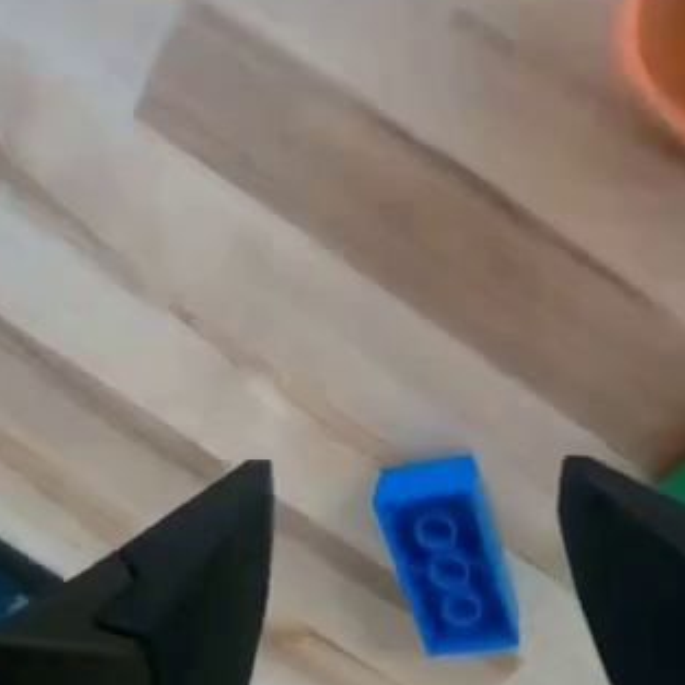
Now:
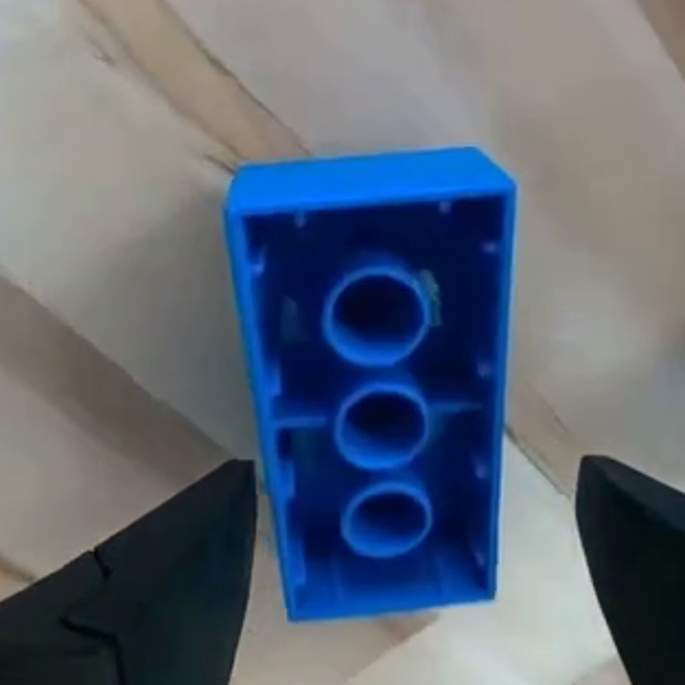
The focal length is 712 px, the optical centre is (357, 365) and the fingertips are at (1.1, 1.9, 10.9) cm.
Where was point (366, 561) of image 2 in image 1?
[456, 628]
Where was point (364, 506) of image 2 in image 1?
[451, 604]
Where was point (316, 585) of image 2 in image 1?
[437, 637]
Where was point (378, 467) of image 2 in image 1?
[448, 583]
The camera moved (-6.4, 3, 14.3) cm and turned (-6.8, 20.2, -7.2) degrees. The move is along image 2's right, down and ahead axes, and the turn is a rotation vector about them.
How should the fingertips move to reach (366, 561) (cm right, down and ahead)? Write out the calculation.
In image 1: (456, 628)
Lens distortion: small
Without the rotation = (456, 628) rotated by (6.8, -20.2, 7.2) degrees = (175, 534)
Disparity in x = 175 - 366 = -191 px
Pixels from centre = 175 - 357 = -182 px
Depth = (focal length × move right - pixels from centre × move ahead) / disparity = (712 × (-6.4) - (-182) × 14.3) / (-191) = (-4556.8 - (-2602.6)) / (-191) = -1954.2 / (-191) = 10.2 cm
Right of the camera = (x - centre x) × depth / focal length = (366 - 357) × 10.2 / 712 = 0.1 cm
Down from the camera = (y - centre y) × depth / focal length = (561 - 365) × 10.2 / 712 = 2.8 cm
Offset = (right, down, depth) - fingertips = (0.1, 2.8, 10.2) - (1.1, 1.9, 10.9) = (-1.0, 0.9, -0.7) cm
Between the fingers? yes
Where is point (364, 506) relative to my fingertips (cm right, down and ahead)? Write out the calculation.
In image 1: (451, 604)
Lens distortion: small
Without the rotation = (451, 604) rotated by (6.8, -20.2, 7.2) degrees = (173, 511)
Disparity in x = 173 - 364 = -191 px
Pixels from centre = 173 - 357 = -184 px
Depth = (focal length × move right - pixels from centre × move ahead) / disparity = (712 × (-6.4) - (-184) × 14.3) / (-191) = (-4556.8 - (-2631.2)) / (-191) = -1925.6 / (-191) = 10.1 cm
Right of the camera = (x - centre x) × depth / focal length = (364 - 357) × 10.1 / 712 = 0.1 cm
Down from the camera = (y - centre y) × depth / focal length = (506 - 365) × 10.1 / 712 = 2.0 cm
Offset = (right, down, depth) - fingertips = (0.1, 2.0, 10.1) - (1.1, 1.9, 10.9) = (-1.0, 0.1, -0.8) cm
Between the fingers? yes
